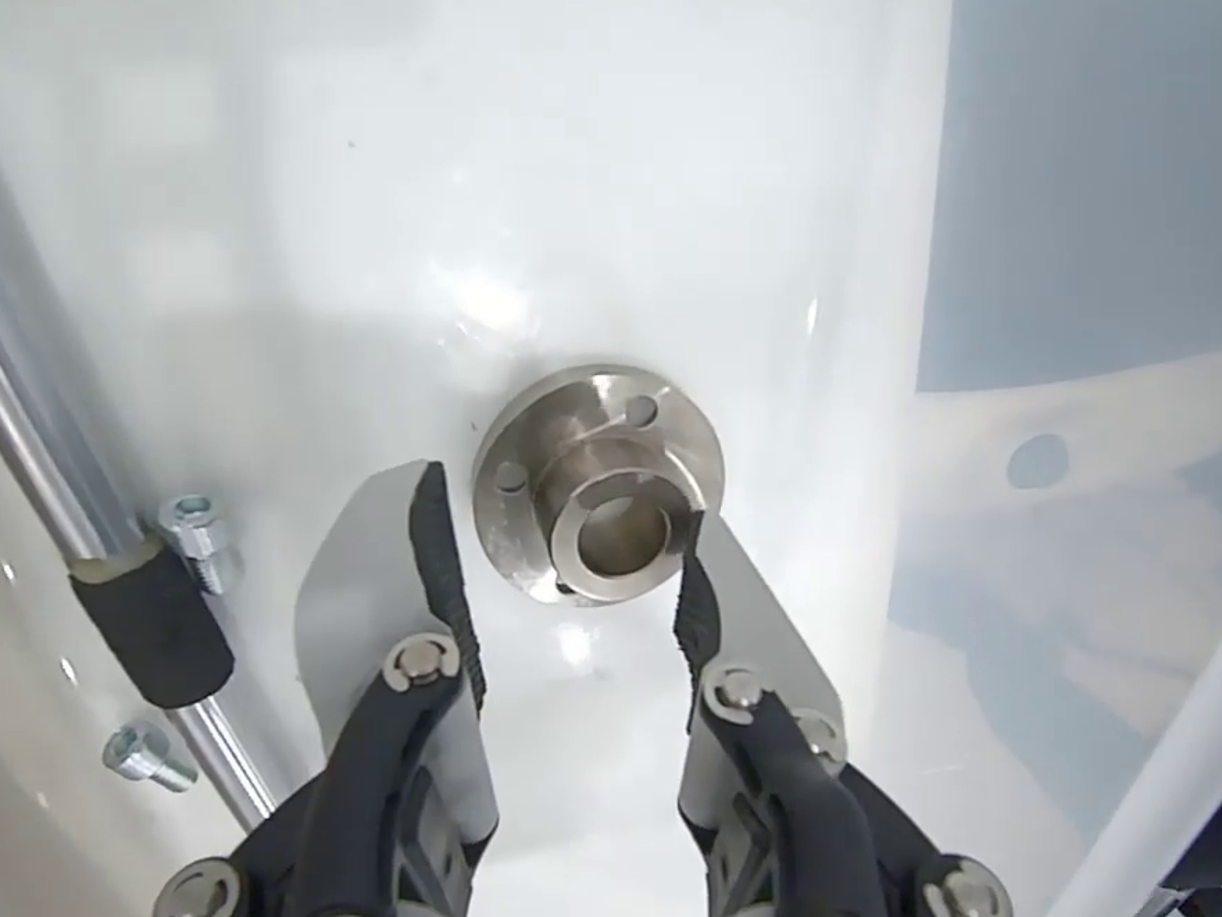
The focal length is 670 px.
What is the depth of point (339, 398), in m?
0.132
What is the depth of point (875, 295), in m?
0.143
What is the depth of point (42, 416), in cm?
11.2
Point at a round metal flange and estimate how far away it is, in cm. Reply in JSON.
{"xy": [593, 470], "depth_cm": 12.9}
